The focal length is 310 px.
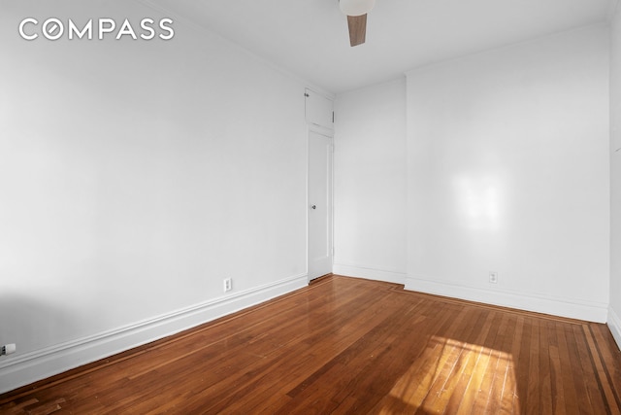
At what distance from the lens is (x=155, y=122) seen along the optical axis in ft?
8.16

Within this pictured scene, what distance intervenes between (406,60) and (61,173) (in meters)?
3.46

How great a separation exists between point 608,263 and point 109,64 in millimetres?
4457

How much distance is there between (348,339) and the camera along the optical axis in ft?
8.14

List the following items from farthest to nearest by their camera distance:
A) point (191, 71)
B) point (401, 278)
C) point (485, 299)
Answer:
point (401, 278), point (485, 299), point (191, 71)

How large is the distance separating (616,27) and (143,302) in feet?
14.4

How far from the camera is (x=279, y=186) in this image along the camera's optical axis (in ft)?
12.1

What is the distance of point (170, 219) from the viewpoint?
2588mm

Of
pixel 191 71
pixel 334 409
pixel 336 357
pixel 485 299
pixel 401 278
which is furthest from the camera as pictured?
pixel 401 278

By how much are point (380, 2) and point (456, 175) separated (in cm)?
199

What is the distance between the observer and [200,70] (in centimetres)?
282

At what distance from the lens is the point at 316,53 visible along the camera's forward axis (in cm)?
341

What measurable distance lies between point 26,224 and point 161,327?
1194 millimetres

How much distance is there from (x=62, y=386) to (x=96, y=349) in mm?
304

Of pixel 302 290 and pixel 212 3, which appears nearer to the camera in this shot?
pixel 212 3

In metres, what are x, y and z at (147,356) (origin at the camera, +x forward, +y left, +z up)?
(2.24, 1.17, -1.07)

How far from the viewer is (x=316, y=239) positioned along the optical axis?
4402 millimetres

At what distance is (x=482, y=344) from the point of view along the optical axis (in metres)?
2.39

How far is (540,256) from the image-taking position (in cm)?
311

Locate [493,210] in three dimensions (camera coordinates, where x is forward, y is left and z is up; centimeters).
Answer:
(335, -197, -3)

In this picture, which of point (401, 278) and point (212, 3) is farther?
point (401, 278)

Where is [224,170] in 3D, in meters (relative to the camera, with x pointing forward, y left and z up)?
(3.03, 0.84, 0.36)

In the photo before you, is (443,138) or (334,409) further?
(443,138)
